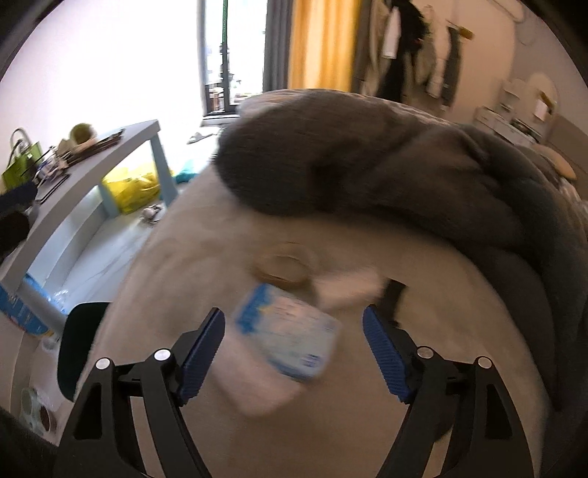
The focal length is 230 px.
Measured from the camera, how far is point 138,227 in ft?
2.852

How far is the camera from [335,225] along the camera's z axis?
27.1cm

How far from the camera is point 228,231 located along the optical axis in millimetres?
242

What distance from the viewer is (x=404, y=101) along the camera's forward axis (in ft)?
4.258

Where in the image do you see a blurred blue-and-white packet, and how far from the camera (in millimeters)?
(290, 338), 156 millimeters

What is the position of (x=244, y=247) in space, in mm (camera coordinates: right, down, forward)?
(-50, -1, 227)

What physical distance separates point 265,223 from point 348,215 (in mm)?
109

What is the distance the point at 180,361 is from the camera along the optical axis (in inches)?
2.70

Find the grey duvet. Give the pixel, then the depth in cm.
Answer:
(368, 158), 20.5 cm

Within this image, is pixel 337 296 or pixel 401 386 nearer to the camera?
pixel 401 386

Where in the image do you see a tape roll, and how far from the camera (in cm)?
[285, 267], 21.6 cm

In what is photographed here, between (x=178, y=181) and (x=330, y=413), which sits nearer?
(x=330, y=413)

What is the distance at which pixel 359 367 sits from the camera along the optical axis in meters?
0.152

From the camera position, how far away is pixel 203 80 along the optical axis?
159.6cm

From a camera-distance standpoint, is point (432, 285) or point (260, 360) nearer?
point (260, 360)

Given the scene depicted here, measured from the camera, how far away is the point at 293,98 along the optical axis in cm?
20.6

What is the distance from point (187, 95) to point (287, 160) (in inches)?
80.42

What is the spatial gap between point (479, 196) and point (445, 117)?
199.8 centimetres

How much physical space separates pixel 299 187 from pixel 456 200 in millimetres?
182

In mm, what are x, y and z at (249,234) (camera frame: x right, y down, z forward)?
(-48, -15, 241)
